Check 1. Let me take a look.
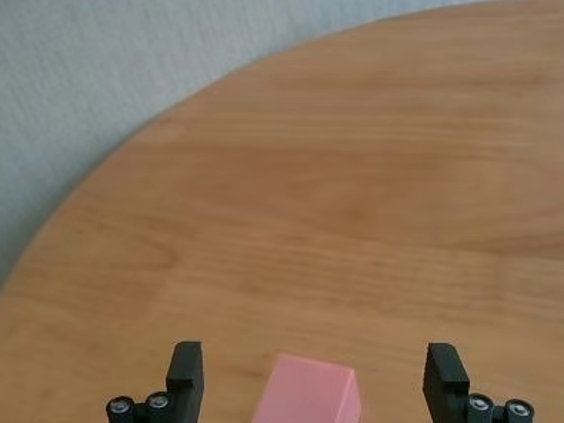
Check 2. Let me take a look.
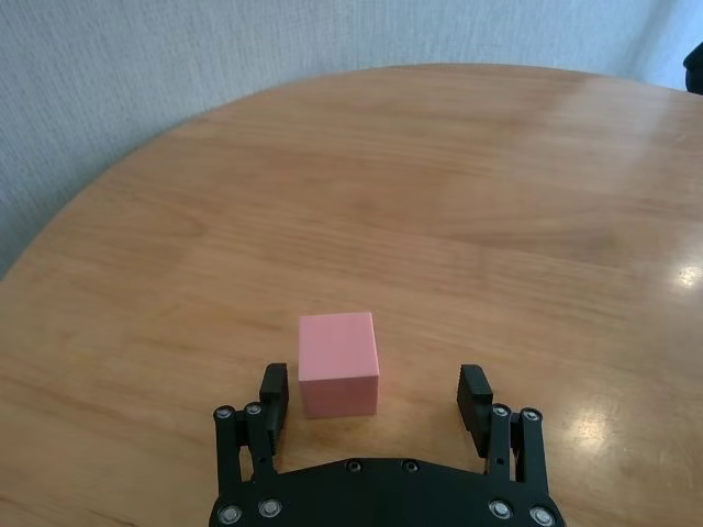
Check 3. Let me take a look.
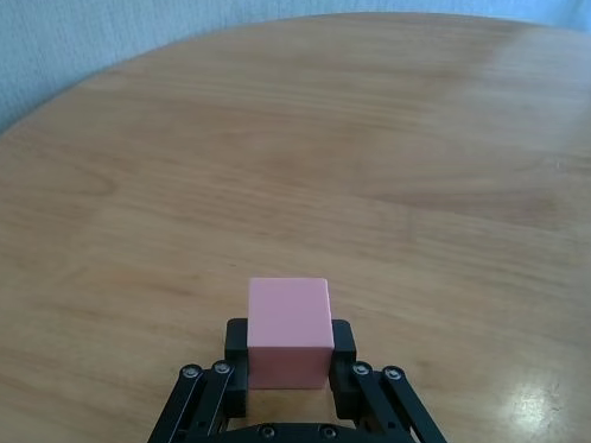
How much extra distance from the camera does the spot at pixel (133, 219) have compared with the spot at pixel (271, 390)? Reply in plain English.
It's 7.0 cm deeper.
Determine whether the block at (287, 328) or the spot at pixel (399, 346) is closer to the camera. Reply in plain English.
The block at (287, 328) is nearer.
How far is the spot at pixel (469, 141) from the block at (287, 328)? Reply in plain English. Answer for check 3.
Straight line: 20.5 cm.
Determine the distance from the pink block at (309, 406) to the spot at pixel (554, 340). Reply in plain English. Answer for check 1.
I get 11.0 cm.
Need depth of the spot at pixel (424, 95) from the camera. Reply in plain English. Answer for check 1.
The spot at pixel (424, 95) sits about 39.4 cm away.
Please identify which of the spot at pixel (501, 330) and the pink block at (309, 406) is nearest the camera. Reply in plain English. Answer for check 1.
The pink block at (309, 406), by the look of it.
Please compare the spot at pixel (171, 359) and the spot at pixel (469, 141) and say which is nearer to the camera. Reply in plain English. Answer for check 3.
The spot at pixel (171, 359) is nearer the lens.
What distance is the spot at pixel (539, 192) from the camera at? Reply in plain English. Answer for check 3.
It's 27.1 cm away.
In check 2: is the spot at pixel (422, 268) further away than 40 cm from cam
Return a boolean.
false
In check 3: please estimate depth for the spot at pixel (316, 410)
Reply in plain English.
17.4 cm from the camera.
